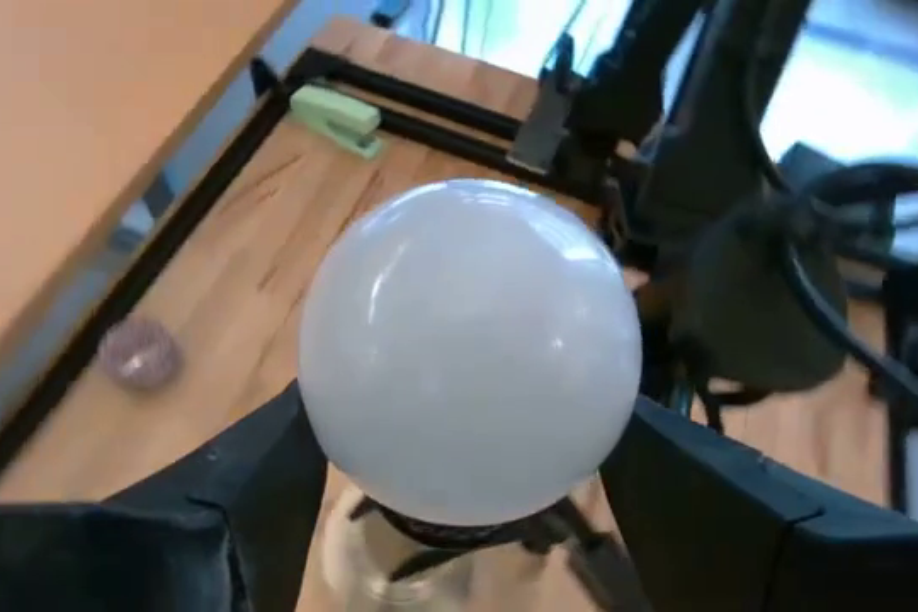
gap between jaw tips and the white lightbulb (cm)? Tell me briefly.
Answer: approx 3.7 cm
